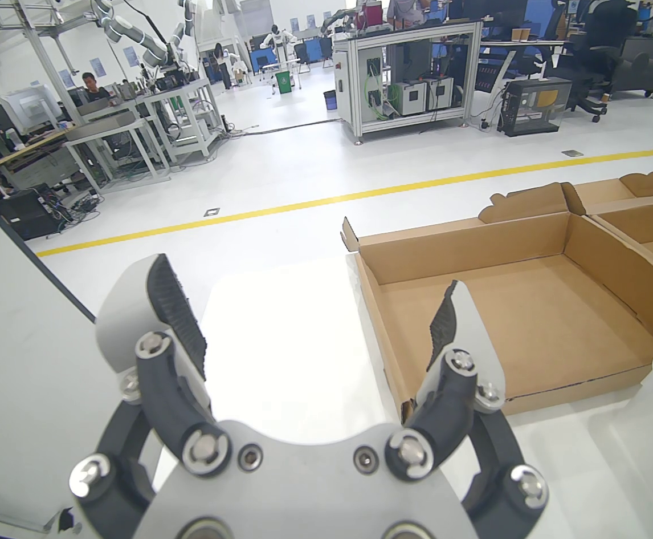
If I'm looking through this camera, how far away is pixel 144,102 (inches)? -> 116.5 in or so.
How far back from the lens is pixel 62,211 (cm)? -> 249.2 cm or so.
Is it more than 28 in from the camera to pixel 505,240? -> no
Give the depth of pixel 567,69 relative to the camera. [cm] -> Roughly 250.5 cm from the viewpoint.
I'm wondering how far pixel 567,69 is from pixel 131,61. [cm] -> That's roughly 586.5 cm.
